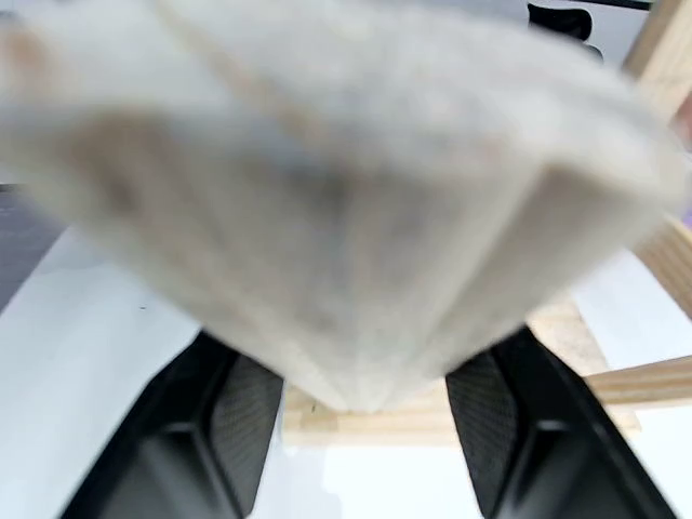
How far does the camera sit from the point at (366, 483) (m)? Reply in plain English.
The camera sees the point at (366, 483) at a depth of 0.194 meters.
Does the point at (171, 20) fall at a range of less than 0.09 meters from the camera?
yes
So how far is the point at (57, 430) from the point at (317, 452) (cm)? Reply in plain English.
The direct distance between the point at (57, 430) and the point at (317, 452) works out to 16.9 centimeters.
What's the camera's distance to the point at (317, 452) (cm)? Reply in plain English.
The depth of the point at (317, 452) is 20.7 centimeters.
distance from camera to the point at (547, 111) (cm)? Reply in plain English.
Relative to the camera, the point at (547, 111) sits at a depth of 4.6 centimeters.
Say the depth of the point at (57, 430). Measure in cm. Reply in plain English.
The depth of the point at (57, 430) is 21.1 centimeters.
